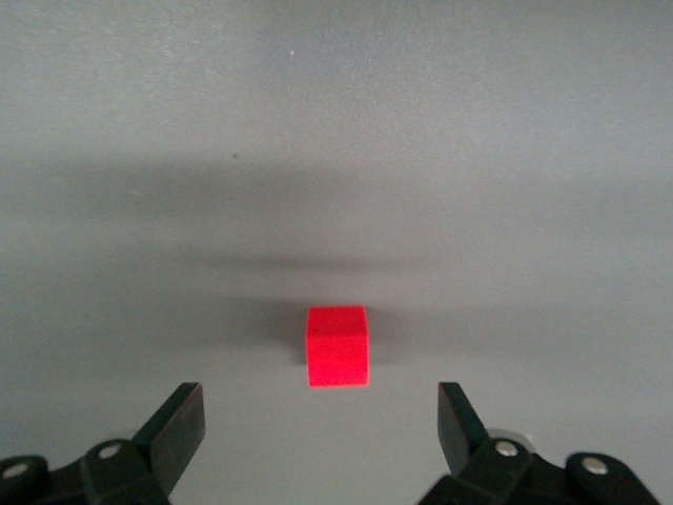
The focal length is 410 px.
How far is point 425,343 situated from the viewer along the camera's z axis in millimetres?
271

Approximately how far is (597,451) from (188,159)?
358 millimetres

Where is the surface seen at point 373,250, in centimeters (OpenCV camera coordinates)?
(2.1, -0.2, 24.7)

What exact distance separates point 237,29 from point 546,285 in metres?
0.233

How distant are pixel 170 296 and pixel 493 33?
0.772 ft

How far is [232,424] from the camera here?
28.8 cm

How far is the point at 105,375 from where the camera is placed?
0.886 ft

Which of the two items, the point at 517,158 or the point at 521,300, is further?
the point at 521,300

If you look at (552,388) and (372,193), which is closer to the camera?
(372,193)

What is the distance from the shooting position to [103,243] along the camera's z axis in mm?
239

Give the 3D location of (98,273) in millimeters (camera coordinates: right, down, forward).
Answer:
(-146, 11, 245)

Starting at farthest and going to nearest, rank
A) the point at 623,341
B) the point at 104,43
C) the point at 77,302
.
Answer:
the point at 623,341
the point at 77,302
the point at 104,43

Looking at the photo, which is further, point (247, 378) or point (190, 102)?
point (247, 378)

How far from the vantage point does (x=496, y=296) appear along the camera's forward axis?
260 mm

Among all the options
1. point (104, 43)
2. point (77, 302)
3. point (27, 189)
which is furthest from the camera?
point (77, 302)

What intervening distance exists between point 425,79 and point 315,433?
0.802 ft

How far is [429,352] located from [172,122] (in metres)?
0.211

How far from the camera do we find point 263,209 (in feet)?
0.772

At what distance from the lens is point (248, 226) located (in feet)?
0.782

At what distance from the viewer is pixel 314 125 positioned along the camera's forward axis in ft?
0.723

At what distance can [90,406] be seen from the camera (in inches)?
10.98

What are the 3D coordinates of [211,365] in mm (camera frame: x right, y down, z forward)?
(-85, 74, 270)

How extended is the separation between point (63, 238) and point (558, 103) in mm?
292
